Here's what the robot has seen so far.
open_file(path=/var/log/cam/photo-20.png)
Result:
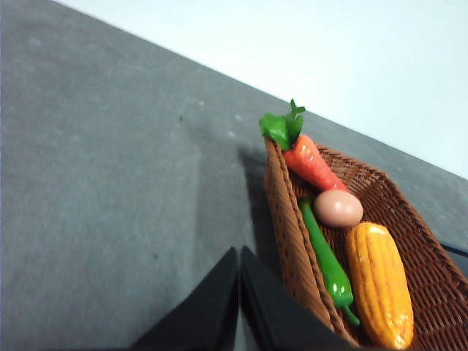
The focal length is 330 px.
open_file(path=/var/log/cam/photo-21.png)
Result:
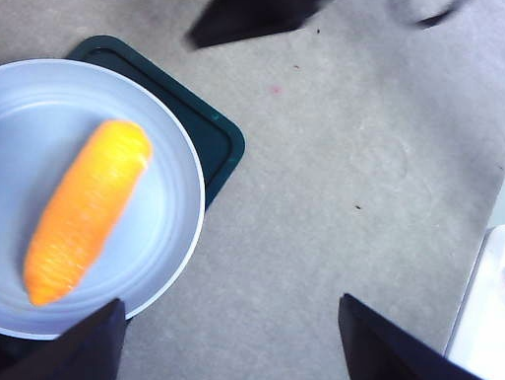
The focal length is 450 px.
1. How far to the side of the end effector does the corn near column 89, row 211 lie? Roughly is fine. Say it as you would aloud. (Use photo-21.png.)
Left by ten centimetres
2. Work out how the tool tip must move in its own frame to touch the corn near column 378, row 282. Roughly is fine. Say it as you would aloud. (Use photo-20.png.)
Right by eleven centimetres, down by eleven centimetres and forward by twelve centimetres
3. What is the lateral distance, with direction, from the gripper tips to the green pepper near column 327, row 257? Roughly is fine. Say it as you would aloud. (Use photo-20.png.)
Right by seven centimetres
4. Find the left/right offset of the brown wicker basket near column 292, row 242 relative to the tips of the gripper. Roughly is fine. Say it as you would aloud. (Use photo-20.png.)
Right by four centimetres
